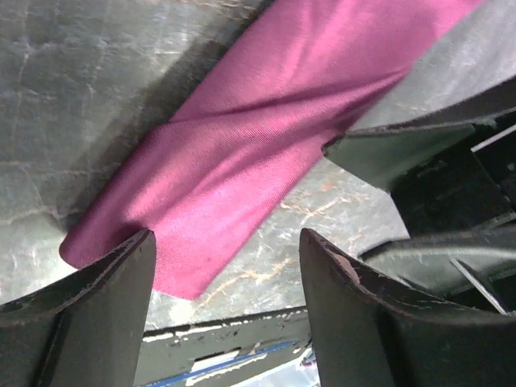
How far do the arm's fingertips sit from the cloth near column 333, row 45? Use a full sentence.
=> The Euclidean distance from the gripper fingertips to the cloth is 9.7cm.
